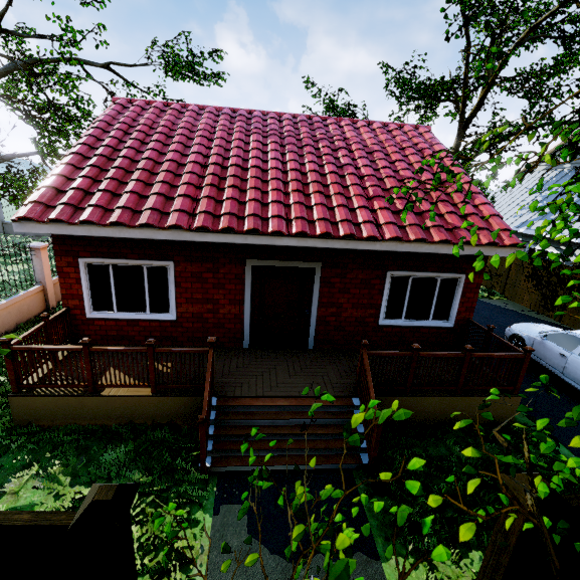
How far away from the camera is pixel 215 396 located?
6.09 metres

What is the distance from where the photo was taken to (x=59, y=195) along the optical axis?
21.9 ft

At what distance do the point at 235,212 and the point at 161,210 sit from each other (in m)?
1.52

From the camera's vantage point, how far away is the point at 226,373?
6833 millimetres

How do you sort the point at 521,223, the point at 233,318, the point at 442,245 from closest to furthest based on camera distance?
the point at 442,245 < the point at 233,318 < the point at 521,223

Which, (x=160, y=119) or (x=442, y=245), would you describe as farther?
(x=160, y=119)

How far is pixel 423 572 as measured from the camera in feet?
13.8

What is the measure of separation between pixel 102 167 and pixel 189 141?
2.46 m

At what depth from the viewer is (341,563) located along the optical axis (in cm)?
73

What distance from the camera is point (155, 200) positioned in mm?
6735

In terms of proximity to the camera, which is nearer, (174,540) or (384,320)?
(174,540)

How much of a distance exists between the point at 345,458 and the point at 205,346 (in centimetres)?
411

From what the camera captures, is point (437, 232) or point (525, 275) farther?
point (525, 275)

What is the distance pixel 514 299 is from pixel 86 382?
17949mm

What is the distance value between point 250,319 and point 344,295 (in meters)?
2.36

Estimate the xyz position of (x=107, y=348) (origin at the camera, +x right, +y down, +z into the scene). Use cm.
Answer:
(-325, 103, 565)

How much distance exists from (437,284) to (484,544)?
17.0 ft

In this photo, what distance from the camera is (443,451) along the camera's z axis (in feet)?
20.3

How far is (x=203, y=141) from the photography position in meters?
8.75

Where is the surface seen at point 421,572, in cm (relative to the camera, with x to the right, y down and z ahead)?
(173, 371, 421)

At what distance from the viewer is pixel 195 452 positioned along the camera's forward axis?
5.62 meters

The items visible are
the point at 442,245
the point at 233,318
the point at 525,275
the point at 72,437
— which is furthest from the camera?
the point at 525,275

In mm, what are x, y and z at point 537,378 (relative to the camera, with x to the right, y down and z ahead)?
(6884, 2465, 9035)
